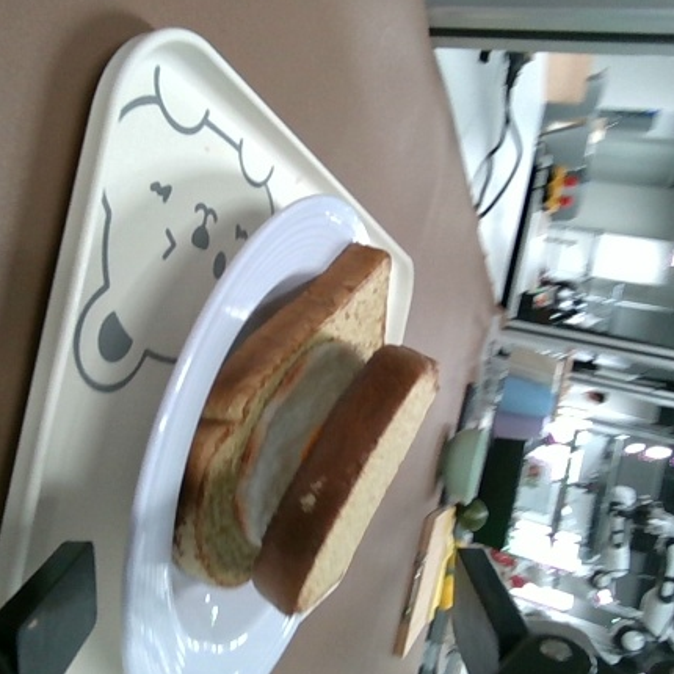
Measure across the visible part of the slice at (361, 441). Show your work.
Actual size: about 9.8 cm
Edges: (276, 607), (409, 350)
Size in the image = sqrt((409 - 276)^2 + (607 - 350)^2) = 289 px
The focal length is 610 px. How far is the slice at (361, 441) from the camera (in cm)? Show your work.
Distance = focal length * actual size / size in the image = 610 * 9.8 / 289 = 20.7 cm
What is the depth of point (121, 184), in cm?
18.1
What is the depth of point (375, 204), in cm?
41.4
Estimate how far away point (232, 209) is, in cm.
24.2
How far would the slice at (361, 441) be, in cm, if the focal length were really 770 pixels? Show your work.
Distance = focal length * actual size / size in the image = 770 * 9.8 / 289 = 26.1 cm
